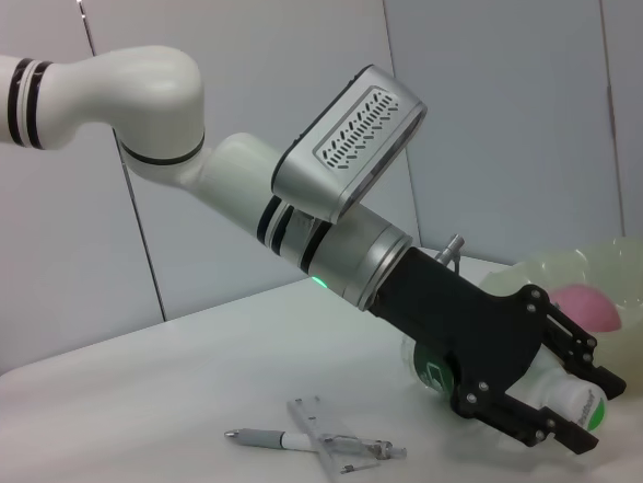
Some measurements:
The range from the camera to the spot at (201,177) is 413mm.
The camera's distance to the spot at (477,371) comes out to 369mm.
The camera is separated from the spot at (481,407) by 365mm.
